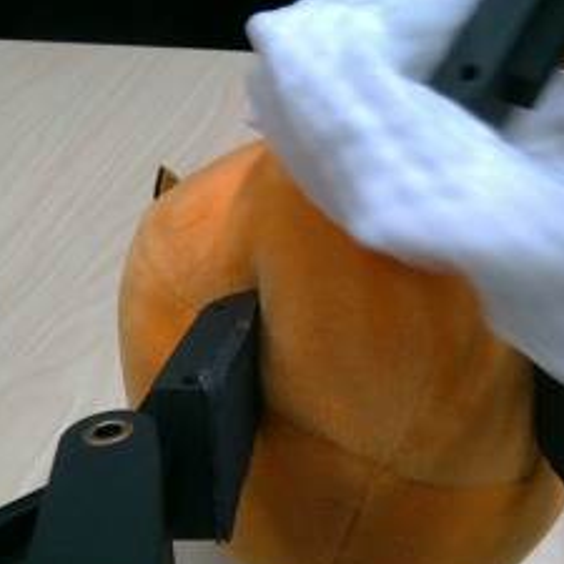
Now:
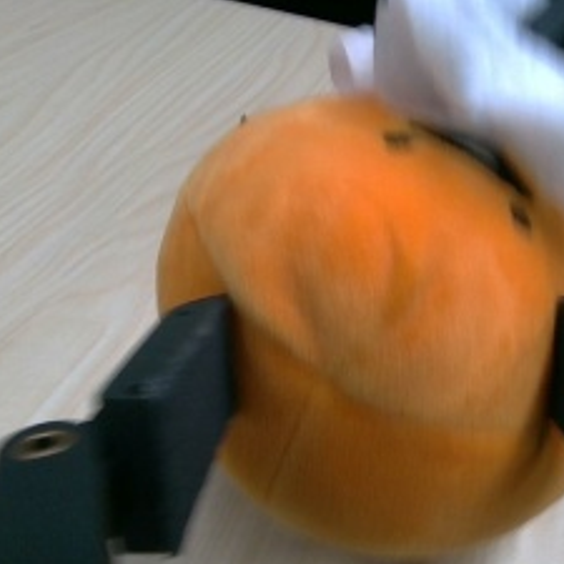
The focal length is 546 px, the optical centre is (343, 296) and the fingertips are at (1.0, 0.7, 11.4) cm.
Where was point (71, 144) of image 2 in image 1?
[22, 219]
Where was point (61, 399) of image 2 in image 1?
[35, 480]
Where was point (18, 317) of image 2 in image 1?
out of view
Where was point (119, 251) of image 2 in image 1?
[79, 320]
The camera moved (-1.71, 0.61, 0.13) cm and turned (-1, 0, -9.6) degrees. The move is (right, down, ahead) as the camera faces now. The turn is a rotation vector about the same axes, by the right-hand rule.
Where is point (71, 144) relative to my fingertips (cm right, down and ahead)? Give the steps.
In image 1: (22, 219)
Lens distortion: small
Corrected for the turn = (22, 219) rotated by (1, 0, 9.6) degrees = (39, 157)
Disparity in x = 39 − 71 = -32 px
Pixels from centre = 39 − 343 = -304 px
Depth = (focal length × move right − pixels from centre × move ahead) / disparity = (546 × (-1.71) − (-304) × 0.13) / (-32) = (-933.66 − (-39.52)) / (-32) = -894.14 / (-32) = 27.9 cm
Right of the camera = (x − centre x) × depth / focal length = (71 − 343) × 27.9 / 546 = -13.9 cm
Down from the camera = (y − centre y) × depth / focal length = (144 − 296) × 27.9 / 546 = -7.8 cm
Offset = (right, down, depth) − fingertips = (-13.9, -7.8, 27.9) − (1.0, 0.7, 11.4) = (-14.9, -8.5, 16.5) cm
Between the fingers? no
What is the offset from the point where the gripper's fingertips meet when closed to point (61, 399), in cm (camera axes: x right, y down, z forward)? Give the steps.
In image 1: (35, 480)
Lens distortion: small
Corrected for the turn = (35, 480) rotated by (1, 0, 9.6) degrees = (11, 416)
Disparity in x = 11 − 61 = -50 px
Pixels from centre = 11 − 343 = -332 px
Depth = (focal length × move right − pixels from centre × move ahead) / disparity = (546 × (-1.71) − (-332) × 0.13) / (-50) = (-933.66 − (-43.16)) / (-50) = -890.5 / (-50) = 17.8 cm
Right of the camera = (x − centre x) × depth / focal length = (61 − 343) × 17.8 / 546 = -9.2 cm
Down from the camera = (y − centre y) × depth / focal length = (399 − 296) × 17.8 / 546 = 3.4 cm
Offset = (right, down, depth) − fingertips = (-9.2, 3.4, 17.8) − (1.0, 0.7, 11.4) = (-10.2, 2.7, 6.4) cm
Between the fingers? no
